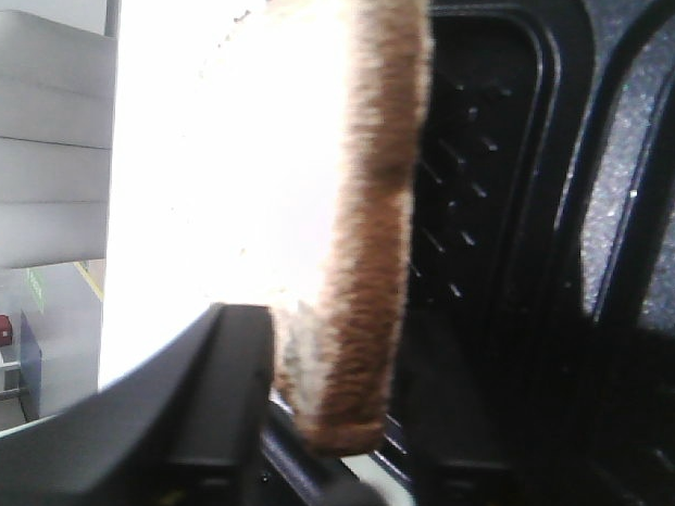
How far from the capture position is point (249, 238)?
148mm

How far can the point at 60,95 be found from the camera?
43.16 inches

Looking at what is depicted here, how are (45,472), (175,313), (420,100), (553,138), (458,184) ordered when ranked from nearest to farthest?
(45,472) → (420,100) → (553,138) → (458,184) → (175,313)

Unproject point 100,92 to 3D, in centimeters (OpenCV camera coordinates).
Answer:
(-50.5, -34.2, 112.5)

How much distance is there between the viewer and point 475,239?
133mm

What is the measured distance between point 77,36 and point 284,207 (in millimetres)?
1084

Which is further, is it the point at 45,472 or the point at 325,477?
the point at 325,477

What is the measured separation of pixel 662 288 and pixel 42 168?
127.7cm

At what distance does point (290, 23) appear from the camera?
11.7 centimetres

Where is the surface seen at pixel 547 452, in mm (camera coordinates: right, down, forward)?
(47, 45, 123)

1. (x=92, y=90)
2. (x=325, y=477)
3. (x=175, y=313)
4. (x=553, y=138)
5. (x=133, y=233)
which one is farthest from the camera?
(x=92, y=90)

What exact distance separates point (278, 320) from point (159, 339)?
0.35 metres

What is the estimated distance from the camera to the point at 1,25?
941 mm

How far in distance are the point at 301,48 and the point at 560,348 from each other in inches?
3.38

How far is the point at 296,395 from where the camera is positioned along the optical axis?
109 mm

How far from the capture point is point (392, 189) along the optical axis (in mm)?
94

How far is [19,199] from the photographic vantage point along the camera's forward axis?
113.2 centimetres

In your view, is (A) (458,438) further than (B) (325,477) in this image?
No

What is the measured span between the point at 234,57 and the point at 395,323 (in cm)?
10.3

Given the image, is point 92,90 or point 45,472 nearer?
point 45,472

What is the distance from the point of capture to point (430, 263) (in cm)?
14.4

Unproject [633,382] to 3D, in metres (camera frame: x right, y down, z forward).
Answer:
(0.060, 0.026, 0.110)

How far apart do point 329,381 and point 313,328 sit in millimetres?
10
